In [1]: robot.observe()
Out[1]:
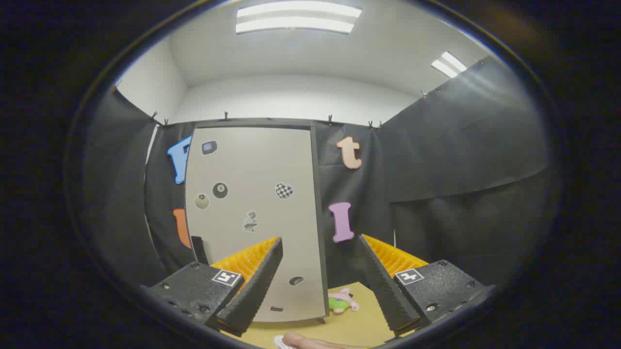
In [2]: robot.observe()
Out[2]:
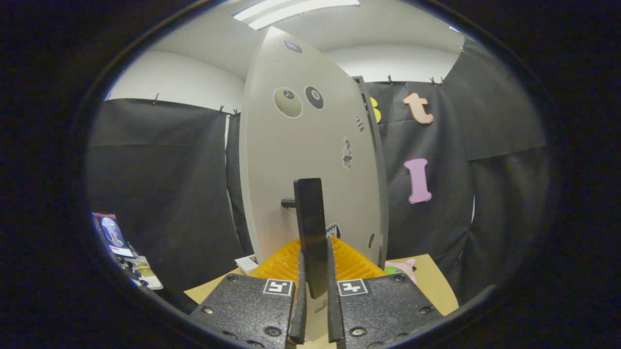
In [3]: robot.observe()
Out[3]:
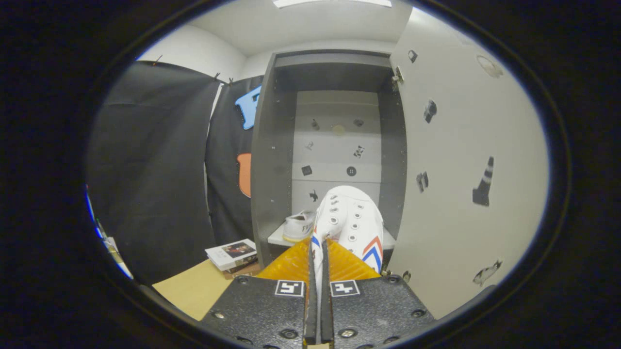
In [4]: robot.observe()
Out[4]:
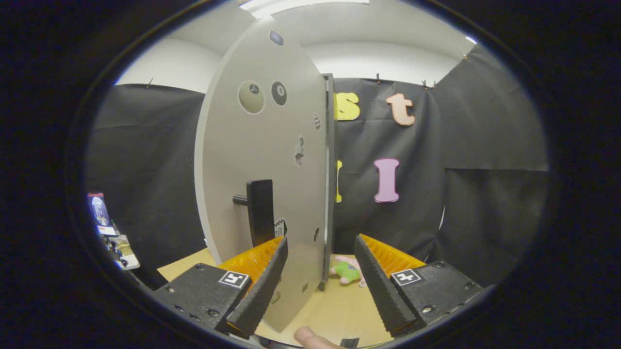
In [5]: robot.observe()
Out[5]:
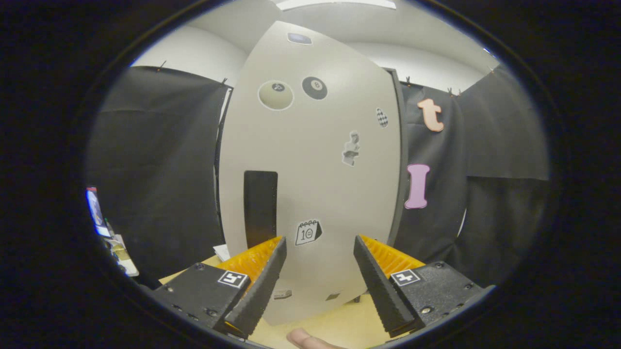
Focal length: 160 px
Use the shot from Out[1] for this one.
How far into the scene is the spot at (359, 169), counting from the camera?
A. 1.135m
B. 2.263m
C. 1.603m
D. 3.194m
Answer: A.
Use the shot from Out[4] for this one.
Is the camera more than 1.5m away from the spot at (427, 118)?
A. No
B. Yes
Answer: A.
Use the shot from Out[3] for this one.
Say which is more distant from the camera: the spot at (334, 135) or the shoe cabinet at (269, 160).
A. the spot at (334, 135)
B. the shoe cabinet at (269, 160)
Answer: A.
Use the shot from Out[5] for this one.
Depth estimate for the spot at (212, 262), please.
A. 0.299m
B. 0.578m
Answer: B.
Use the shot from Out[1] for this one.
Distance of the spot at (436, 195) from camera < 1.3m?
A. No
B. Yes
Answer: B.
